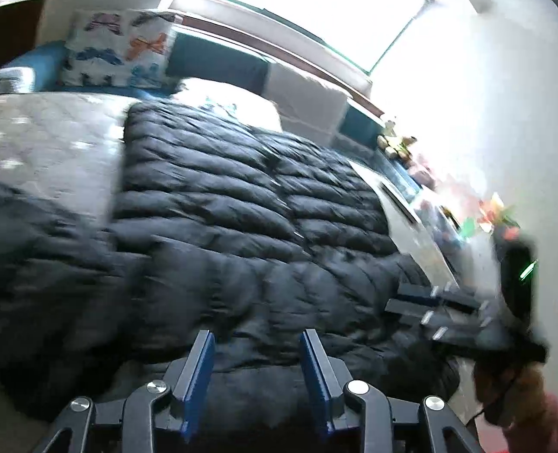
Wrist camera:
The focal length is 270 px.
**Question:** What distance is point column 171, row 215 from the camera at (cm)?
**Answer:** ~21.1 cm

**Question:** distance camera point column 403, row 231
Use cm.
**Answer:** ~59.9 cm

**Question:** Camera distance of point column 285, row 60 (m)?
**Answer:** ~1.648 m

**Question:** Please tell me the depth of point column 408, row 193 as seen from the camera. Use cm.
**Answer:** ~171.7 cm

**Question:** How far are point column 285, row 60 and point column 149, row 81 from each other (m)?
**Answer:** ~0.969 m

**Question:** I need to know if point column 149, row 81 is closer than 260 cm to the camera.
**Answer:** Yes

